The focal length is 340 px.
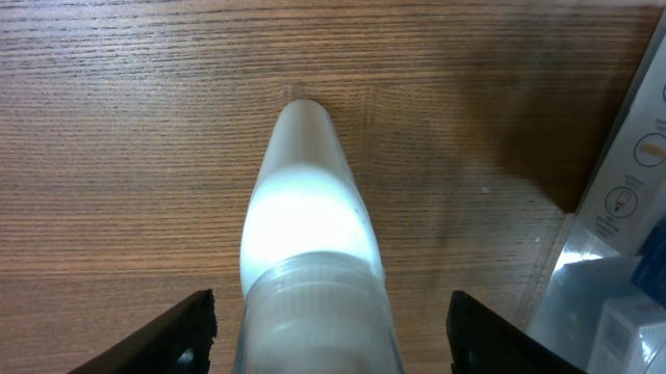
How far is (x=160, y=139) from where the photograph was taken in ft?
0.501

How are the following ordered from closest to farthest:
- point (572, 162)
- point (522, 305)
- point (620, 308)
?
point (620, 308)
point (572, 162)
point (522, 305)

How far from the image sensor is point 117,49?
0.448 ft

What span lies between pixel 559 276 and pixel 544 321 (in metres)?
0.032

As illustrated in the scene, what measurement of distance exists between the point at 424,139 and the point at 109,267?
17.5cm

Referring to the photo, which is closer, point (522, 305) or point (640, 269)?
point (640, 269)

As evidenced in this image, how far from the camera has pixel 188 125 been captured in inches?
5.95

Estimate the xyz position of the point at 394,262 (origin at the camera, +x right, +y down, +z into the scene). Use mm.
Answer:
(34, 42, 190)

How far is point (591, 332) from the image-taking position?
170mm

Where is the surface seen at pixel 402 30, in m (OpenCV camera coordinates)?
(0.029, -0.067, 0.143)

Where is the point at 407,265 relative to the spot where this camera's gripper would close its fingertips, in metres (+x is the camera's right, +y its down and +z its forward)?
(0.042, 0.010, 0.097)

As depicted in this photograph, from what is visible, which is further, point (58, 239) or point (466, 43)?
point (58, 239)

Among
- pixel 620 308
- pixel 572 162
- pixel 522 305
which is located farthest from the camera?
pixel 522 305

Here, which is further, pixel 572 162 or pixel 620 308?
pixel 572 162

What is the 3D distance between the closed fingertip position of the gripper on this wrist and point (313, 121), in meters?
0.061

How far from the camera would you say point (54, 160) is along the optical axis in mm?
152

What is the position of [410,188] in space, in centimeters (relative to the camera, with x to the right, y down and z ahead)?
(3.9, 0.0, 17.3)

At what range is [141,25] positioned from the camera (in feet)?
0.440

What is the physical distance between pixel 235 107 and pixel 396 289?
0.134 m

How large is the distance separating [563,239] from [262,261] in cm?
19.3

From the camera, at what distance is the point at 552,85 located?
15.8cm

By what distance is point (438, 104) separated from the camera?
6.18 inches

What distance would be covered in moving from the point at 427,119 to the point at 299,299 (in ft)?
0.412

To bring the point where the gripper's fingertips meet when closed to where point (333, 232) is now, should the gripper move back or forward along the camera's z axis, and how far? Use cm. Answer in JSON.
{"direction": "back", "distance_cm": 2.9}

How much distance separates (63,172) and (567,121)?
0.242 metres

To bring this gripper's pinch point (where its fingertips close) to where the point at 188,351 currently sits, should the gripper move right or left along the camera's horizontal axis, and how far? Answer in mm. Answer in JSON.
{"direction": "left", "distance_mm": 34}

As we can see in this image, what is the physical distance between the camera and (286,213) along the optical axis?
0.066 metres
